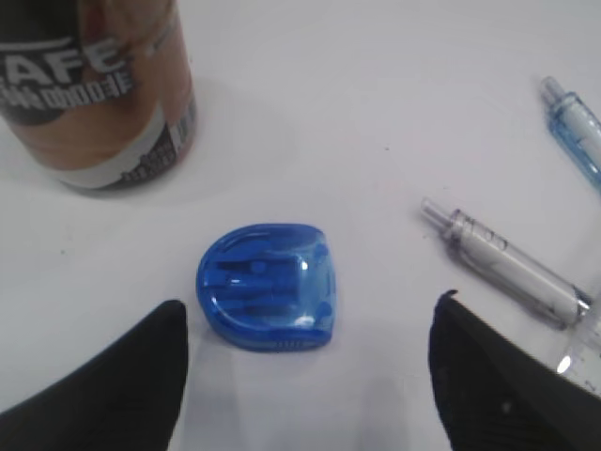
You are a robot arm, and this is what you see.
Suppose the blue pencil sharpener seen at x=266, y=281 is pushed on its left side, camera view. Does it slide toward the bottle seen at x=97, y=96?

No.

Packing a shelf left to right in the order shown in the photo, does the bottle seen at x=97, y=96 go in before or after the blue pencil sharpener seen at x=266, y=281?

Before.

With y growing downward, would a filter keeping objects whose y is smaller than the y of the blue pencil sharpener seen at x=266, y=281 keep the bottle seen at x=97, y=96?

Yes.

